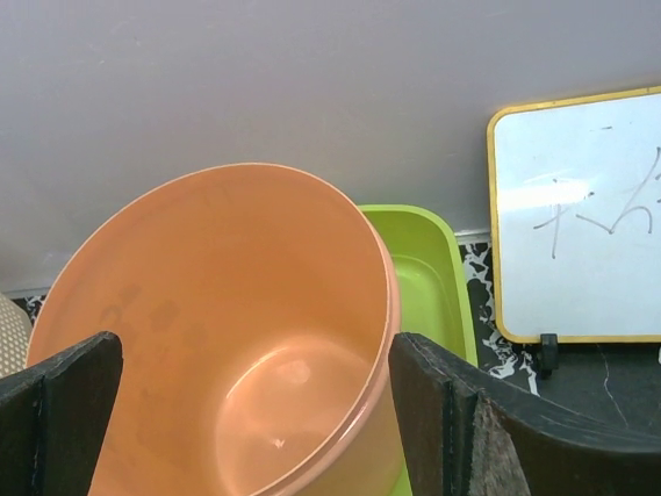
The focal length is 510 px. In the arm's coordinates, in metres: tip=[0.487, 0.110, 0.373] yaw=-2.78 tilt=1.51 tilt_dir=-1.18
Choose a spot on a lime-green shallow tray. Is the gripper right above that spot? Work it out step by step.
Lime-green shallow tray: pixel (416, 232)
Going straight down, the gripper lands at: (339, 455)
Error right in the picture ≈ 0.063 m
Error up in the picture ≈ 0.271 m
Picture right, in the arm's axes = (cos(yaw), sin(yaw)) = (cos(-2.78), sin(-2.78)) = (-0.935, -0.354)
Picture up, in the arm's axes = (-sin(yaw), cos(yaw)) = (0.354, -0.935)
Move = error right × picture right + error up × picture up = 0.063 × (-0.935, -0.354) + 0.271 × (0.354, -0.935) = (0.037, -0.276) m
Target = tip + move = (0.487, 0.110) + (0.037, -0.276) = (0.524, -0.166) m
Length of the move = √(0.037² + (-0.276)²) = 0.278 m
Lined up (within 0.02 m)? 0.278 ≥ 0.02, so no
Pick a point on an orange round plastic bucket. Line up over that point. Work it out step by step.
Orange round plastic bucket: pixel (235, 275)
Going straight down, the gripper lands at: (339, 455)
Error right in the picture ≈ -0.099 m
Error up in the picture ≈ 0.194 m
Picture right, in the arm's axes = (cos(yaw), sin(yaw)) = (cos(-2.78), sin(-2.78)) = (-0.935, -0.354)
Picture up, in the arm's axes = (-sin(yaw), cos(yaw)) = (0.354, -0.935)
Move = error right × picture right + error up × picture up = -0.099 × (-0.935, -0.354) + 0.194 × (0.354, -0.935) = (0.161, -0.146) m
Target = tip + move = (0.487, 0.110) + (0.161, -0.146) = (0.648, -0.036) m
Length of the move = √(0.161² + (-0.146)²) = 0.217 m
Lined up before the move (within 0.02 m)? 0.217 ≥ 0.02, so no
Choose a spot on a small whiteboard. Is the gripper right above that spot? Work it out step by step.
Small whiteboard: pixel (631, 173)
Going straight down, the gripper lands at: (339, 455)
Error right in the picture ≈ 0.243 m
Error up in the picture ≈ 0.244 m
Picture right, in the arm's axes = (cos(yaw), sin(yaw)) = (cos(-2.78), sin(-2.78)) = (-0.935, -0.354)
Picture up, in the arm's axes = (-sin(yaw), cos(yaw)) = (0.354, -0.935)
Move = error right × picture right + error up × picture up = 0.243 × (-0.935, -0.354) + 0.244 × (0.354, -0.935) = (-0.141, -0.314) m
Target = tip + move = (0.487, 0.110) + (-0.141, -0.314) = (0.346, -0.204) m
Length of the move = √((-0.141)² + (-0.314)²) = 0.344 m
Lined up (within 0.02 m)? 0.344 ≥ 0.02, so no
